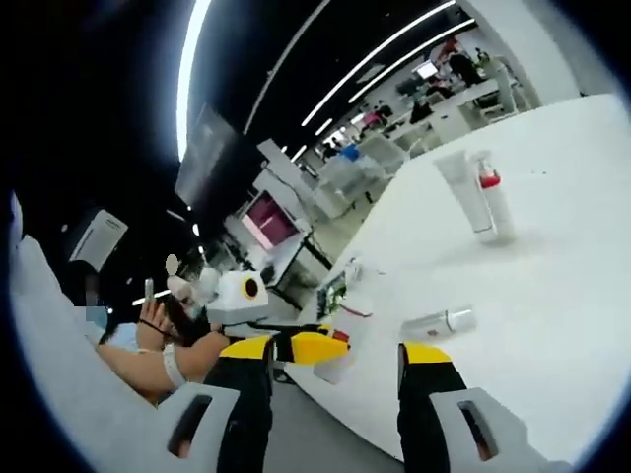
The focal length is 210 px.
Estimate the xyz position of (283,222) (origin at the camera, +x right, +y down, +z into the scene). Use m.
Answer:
(-0.182, -0.101, 0.821)

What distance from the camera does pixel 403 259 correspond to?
0.486m

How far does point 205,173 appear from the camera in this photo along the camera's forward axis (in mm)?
722

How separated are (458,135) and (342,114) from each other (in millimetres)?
3982

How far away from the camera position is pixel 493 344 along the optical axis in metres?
0.189

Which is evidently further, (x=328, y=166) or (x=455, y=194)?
(x=328, y=166)

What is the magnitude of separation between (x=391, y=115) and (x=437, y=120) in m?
3.556

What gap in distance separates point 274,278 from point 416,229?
1.618ft

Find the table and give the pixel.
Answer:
(552, 296)

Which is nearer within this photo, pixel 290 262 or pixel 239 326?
pixel 239 326

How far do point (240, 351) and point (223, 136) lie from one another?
73.0cm

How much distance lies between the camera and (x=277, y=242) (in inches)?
36.94

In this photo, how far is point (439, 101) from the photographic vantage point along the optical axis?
8.487 feet

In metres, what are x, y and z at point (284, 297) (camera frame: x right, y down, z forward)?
(-0.399, 0.449, 1.809)

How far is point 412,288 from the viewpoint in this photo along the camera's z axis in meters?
0.395

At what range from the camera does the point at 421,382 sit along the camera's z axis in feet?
0.211

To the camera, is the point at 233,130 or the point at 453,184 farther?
the point at 233,130

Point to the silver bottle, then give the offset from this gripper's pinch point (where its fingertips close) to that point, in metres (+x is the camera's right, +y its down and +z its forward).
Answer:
(438, 322), offset (0.149, 0.055, 0.133)

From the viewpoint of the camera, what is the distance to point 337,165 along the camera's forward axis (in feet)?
9.394
